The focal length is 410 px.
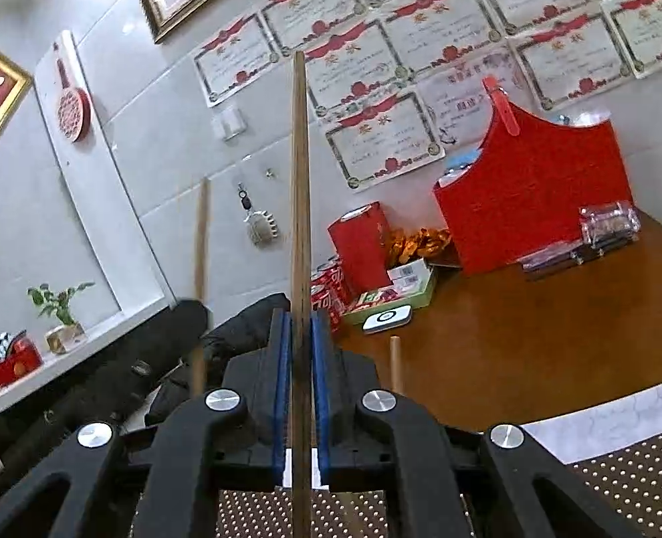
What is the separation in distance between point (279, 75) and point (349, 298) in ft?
2.065

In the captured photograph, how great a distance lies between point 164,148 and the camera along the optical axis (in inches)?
50.16

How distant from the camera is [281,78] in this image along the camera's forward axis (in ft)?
3.420

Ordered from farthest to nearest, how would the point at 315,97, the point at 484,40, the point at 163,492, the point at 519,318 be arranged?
1. the point at 315,97
2. the point at 484,40
3. the point at 519,318
4. the point at 163,492

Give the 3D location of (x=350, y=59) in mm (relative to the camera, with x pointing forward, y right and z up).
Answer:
(959, 55, 532)

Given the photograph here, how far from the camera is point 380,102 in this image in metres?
0.976

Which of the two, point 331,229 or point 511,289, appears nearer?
point 511,289

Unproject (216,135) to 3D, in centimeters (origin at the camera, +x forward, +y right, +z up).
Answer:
(118.3, -34.8, 40.5)

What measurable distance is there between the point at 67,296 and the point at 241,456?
1521mm

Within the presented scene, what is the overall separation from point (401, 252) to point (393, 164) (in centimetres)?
23.1

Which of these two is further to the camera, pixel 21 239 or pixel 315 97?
pixel 21 239

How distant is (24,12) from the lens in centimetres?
131.7

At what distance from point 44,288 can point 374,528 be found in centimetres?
136.2

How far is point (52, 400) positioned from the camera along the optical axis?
3.232ft

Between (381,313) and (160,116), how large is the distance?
98.3 centimetres

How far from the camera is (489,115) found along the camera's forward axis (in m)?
0.891

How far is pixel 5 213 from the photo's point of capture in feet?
3.991

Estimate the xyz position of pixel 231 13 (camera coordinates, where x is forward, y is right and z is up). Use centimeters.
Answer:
(101.4, -28.6, 73.9)

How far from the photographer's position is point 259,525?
15.86 inches

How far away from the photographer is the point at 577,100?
79.3cm

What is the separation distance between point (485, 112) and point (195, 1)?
90.7cm

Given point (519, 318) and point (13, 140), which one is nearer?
point (519, 318)

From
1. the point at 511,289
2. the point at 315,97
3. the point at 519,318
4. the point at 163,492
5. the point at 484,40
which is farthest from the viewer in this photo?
the point at 315,97
